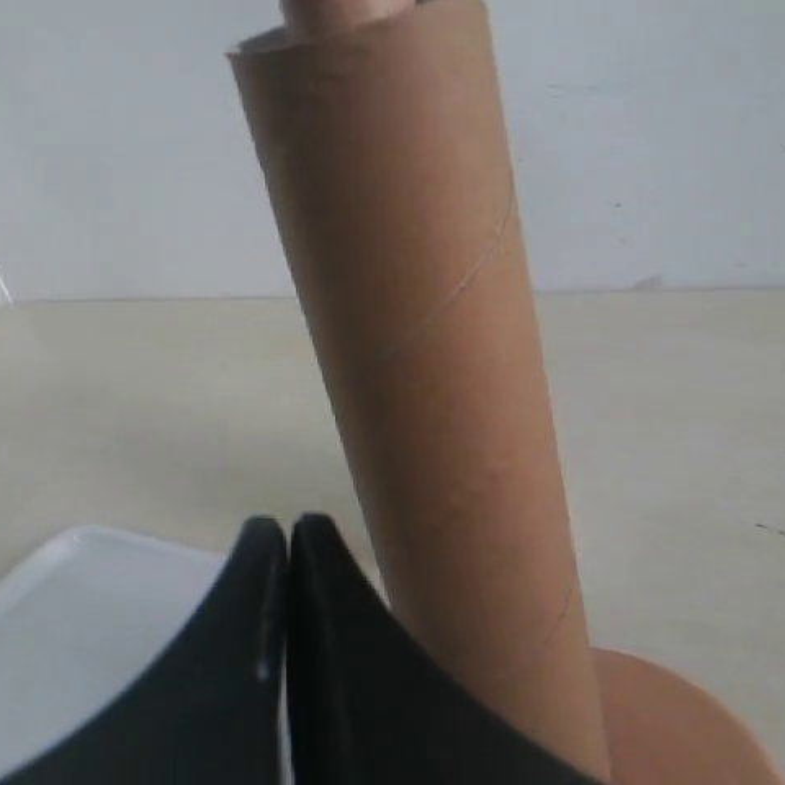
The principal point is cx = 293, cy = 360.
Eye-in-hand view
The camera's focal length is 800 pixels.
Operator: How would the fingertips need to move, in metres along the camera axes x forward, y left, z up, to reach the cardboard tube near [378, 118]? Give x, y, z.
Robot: (0.021, -0.015, 0.074)
